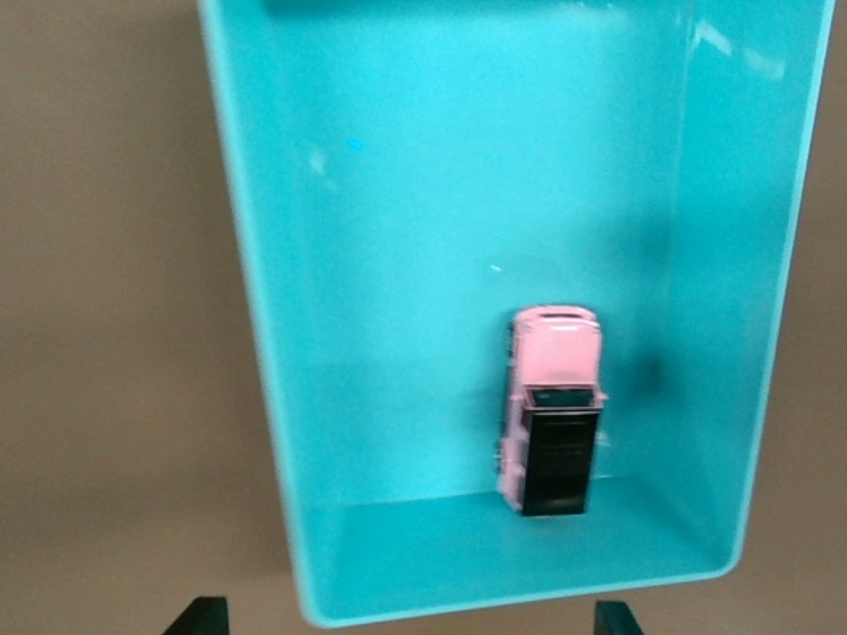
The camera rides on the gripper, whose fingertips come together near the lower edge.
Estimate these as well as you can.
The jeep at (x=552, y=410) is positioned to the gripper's right.
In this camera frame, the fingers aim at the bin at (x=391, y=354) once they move up.
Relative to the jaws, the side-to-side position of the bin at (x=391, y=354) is 1.1 in to the left.
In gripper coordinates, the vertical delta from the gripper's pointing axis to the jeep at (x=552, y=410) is 0.9 in up.
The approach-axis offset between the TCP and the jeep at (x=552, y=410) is 7.9 in.
